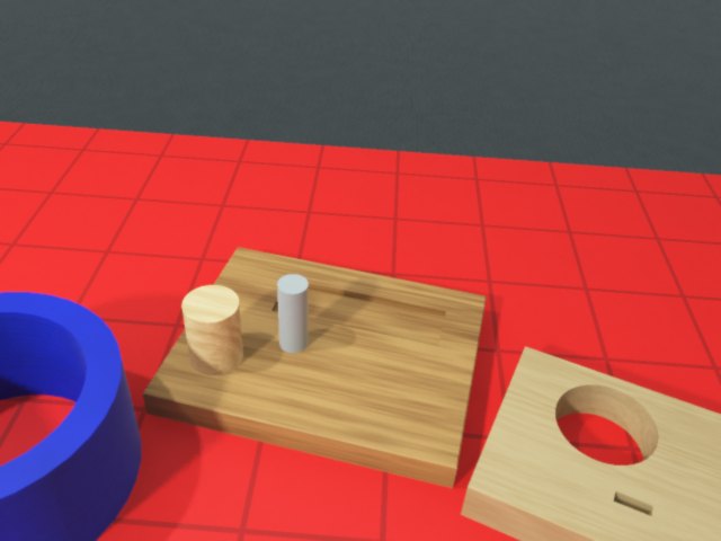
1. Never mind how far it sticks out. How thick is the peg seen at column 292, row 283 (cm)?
1.3 centimetres
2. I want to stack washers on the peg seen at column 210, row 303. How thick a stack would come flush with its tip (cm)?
3.1 centimetres
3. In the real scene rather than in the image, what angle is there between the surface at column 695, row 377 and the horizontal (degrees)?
0°
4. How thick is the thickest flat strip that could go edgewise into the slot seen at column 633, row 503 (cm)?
0.5 centimetres
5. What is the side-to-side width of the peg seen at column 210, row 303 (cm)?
2.3 centimetres
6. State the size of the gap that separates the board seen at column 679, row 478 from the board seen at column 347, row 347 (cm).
0.7 centimetres
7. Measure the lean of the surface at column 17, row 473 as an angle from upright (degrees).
90°
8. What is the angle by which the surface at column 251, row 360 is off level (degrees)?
0°
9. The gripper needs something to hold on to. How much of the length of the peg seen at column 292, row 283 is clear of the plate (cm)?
3.4 centimetres
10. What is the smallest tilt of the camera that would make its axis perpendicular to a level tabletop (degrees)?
51°
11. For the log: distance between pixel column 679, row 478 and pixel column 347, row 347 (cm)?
14.1 centimetres
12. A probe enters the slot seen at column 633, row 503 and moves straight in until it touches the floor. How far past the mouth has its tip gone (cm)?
0.6 centimetres
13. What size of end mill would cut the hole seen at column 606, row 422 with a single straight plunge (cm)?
4.0 centimetres
